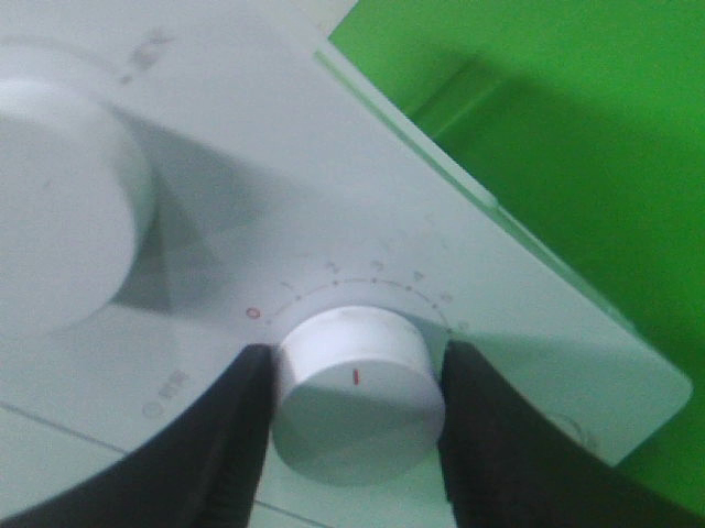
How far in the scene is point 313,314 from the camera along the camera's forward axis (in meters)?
0.115

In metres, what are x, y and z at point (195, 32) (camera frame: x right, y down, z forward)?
(-0.026, -0.035, 0.091)

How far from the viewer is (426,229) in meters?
0.110

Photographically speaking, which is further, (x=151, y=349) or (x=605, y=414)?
(x=605, y=414)

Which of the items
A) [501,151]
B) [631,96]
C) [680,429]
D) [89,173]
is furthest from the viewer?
[501,151]

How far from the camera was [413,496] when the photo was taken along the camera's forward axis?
0.469 feet

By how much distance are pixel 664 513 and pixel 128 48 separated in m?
0.100

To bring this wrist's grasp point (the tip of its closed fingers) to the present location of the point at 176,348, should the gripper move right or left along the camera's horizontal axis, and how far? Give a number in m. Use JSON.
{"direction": "left", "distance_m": 0.037}

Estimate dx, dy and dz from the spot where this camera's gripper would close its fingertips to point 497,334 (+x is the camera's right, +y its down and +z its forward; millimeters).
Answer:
(32, -11, 2)

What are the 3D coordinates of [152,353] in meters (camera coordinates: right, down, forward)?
(-0.041, 0.023, 0.115)

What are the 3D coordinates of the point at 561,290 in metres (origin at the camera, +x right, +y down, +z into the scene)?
(0.045, 0.010, 0.120)

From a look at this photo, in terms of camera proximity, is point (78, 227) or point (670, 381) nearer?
point (78, 227)

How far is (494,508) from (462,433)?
0.017m

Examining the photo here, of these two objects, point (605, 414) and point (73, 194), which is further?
point (605, 414)

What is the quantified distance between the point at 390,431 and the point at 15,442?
8.1 centimetres

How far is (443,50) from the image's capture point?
471mm

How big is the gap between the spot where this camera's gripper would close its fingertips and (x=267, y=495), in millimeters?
40

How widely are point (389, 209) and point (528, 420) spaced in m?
0.045

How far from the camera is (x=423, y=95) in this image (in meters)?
0.455

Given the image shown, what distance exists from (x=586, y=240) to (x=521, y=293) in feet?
0.431

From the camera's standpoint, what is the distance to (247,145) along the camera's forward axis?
3.90 inches

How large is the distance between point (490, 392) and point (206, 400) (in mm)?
49

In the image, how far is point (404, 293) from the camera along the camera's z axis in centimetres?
11.5

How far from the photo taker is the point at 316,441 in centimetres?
10.9

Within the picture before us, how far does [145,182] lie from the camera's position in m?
0.095

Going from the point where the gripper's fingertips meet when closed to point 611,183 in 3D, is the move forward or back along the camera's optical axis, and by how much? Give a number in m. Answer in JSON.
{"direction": "forward", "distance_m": 0.118}

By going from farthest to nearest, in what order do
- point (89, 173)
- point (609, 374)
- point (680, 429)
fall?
point (680, 429)
point (609, 374)
point (89, 173)
